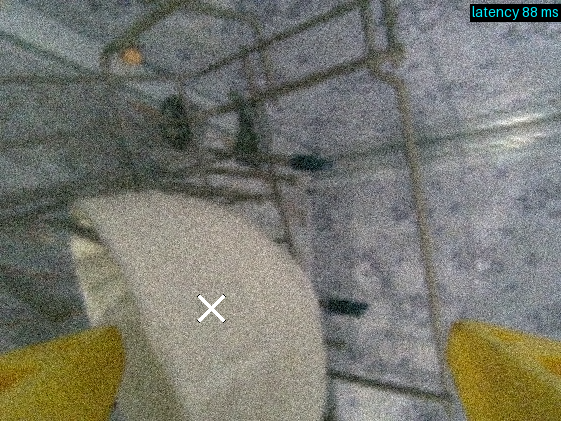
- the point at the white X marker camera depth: 7.4 cm
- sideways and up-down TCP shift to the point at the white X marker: 1.6 cm left / 2.1 cm up
